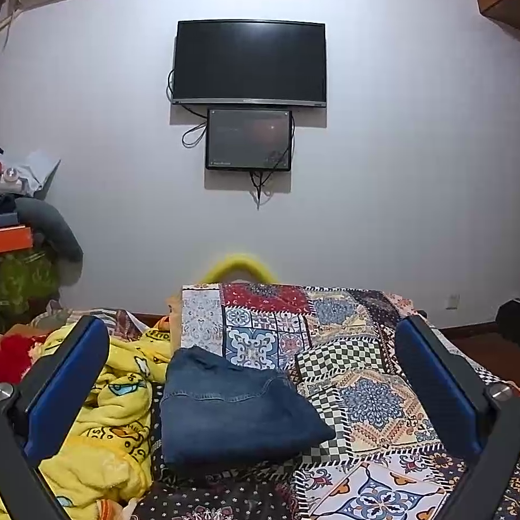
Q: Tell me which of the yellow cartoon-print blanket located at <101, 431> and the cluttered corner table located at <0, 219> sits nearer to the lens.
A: The yellow cartoon-print blanket.
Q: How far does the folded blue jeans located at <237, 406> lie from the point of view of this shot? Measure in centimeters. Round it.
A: 47 cm.
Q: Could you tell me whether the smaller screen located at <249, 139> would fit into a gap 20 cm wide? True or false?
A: False.
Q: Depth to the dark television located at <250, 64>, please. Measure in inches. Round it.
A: 57 in.
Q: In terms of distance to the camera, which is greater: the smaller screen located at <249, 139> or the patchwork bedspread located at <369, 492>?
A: The smaller screen.
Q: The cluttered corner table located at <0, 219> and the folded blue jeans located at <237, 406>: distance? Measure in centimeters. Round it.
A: 127 cm.
